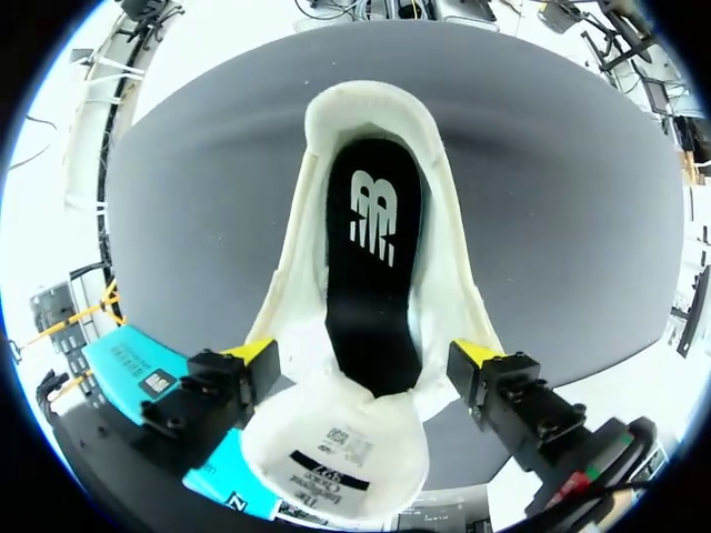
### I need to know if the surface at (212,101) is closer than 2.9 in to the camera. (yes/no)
No.

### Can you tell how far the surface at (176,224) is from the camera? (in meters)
I'd say 0.221 m.

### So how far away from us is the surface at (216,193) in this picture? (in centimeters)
It's roughly 20.2 cm from the lens.

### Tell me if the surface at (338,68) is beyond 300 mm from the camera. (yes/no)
No.

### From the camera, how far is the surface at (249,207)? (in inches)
The surface at (249,207) sits about 7.8 in away.

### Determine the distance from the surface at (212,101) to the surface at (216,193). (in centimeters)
roughly 11.8 cm

